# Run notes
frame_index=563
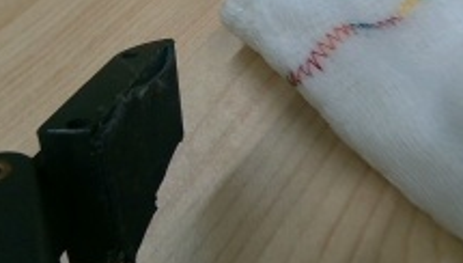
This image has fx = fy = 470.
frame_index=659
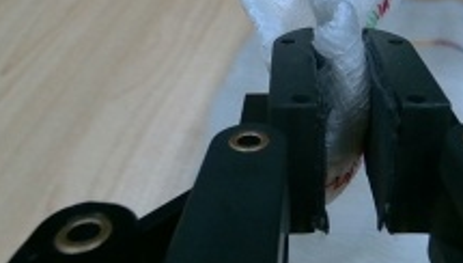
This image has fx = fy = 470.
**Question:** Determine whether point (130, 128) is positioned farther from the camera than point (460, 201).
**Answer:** Yes.

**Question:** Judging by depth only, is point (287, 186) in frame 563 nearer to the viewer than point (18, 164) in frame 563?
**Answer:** No.

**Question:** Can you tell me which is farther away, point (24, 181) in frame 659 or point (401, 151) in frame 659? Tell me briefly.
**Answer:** Probably point (24, 181) in frame 659.

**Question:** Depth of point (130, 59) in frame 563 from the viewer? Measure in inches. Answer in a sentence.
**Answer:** The camera is 3.7 inches from point (130, 59) in frame 563.

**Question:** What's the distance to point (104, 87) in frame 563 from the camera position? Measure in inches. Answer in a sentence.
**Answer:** It's about 3.3 inches away.

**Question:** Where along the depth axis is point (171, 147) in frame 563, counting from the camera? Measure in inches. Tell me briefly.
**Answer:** Approximately 3.9 inches.

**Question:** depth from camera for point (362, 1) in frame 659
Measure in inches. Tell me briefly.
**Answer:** 4.6 inches, roughly.

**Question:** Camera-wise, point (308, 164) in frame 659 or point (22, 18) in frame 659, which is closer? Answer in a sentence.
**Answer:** That would be point (308, 164) in frame 659.

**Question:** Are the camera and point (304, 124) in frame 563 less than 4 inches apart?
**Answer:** No.

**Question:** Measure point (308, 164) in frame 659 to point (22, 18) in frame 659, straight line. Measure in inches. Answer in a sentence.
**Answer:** That's roughly 9.0 inches.

